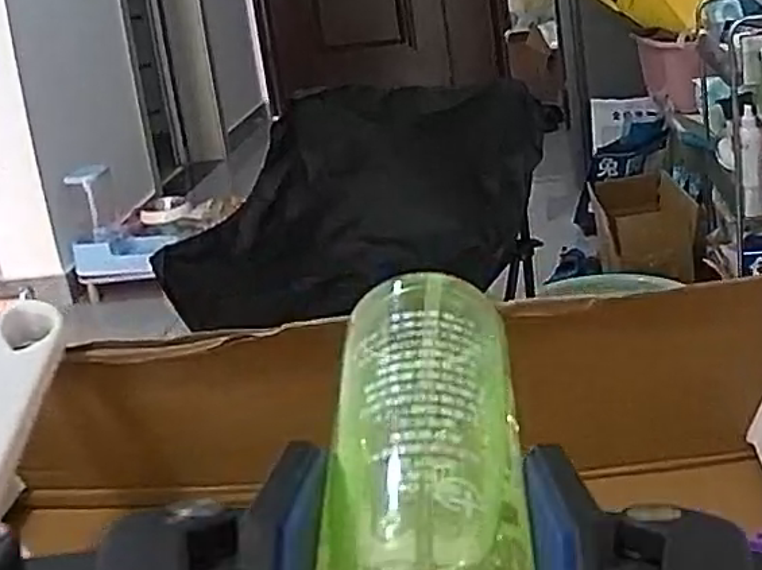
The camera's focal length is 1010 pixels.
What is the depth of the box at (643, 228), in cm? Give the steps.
Real size ≈ 21.1 cm
Edge pixels: (600, 228), (697, 228)
Size in the image = 697 − 600 = 97 px
Depth = focal length × real size ÷ size in the image = 1010 × 21.1 ÷ 97 = 219.7 cm
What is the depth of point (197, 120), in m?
3.942
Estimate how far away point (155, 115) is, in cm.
355.2
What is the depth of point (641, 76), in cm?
276.2
